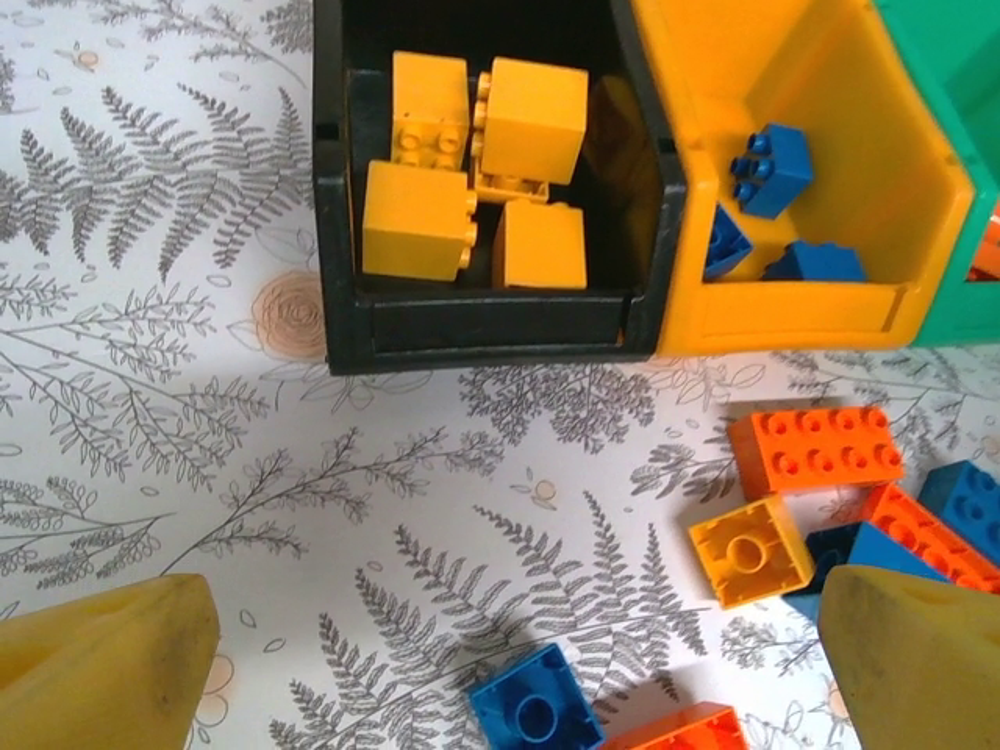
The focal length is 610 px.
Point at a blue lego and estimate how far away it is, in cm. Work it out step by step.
Position in the image: (772, 172)
Edges: (747, 146), (797, 196)
Apparent size = √((797 − 747)² + (196 − 146)²) = 71 px
Physical size ≈ 3.4 cm
Distance = focal length × physical size ÷ apparent size = 610 × 3.4 ÷ 71 = 29.2 cm
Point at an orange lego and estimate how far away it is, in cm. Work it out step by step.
Position in the image: (789, 452)
Edges: (737, 459), (891, 437)
Apparent size = √((891 − 737)² + (459 − 437)²) = 156 px
Physical size ≈ 6.6 cm
Distance = focal length × physical size ÷ apparent size = 610 × 6.6 ÷ 156 = 25.8 cm
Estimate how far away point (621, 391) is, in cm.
25.6
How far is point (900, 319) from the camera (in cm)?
25.0
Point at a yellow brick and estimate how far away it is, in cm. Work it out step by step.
Position in the image: (417, 210)
Edges: (365, 216), (475, 228)
Apparent size = √((475 − 365)² + (228 − 216)²) = 111 px
Physical size ≈ 4.2 cm
Distance = focal length × physical size ÷ apparent size = 610 × 4.2 ÷ 111 = 23.1 cm
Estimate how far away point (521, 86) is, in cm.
23.5
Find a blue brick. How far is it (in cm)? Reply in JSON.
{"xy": [533, 707], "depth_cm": 18.6}
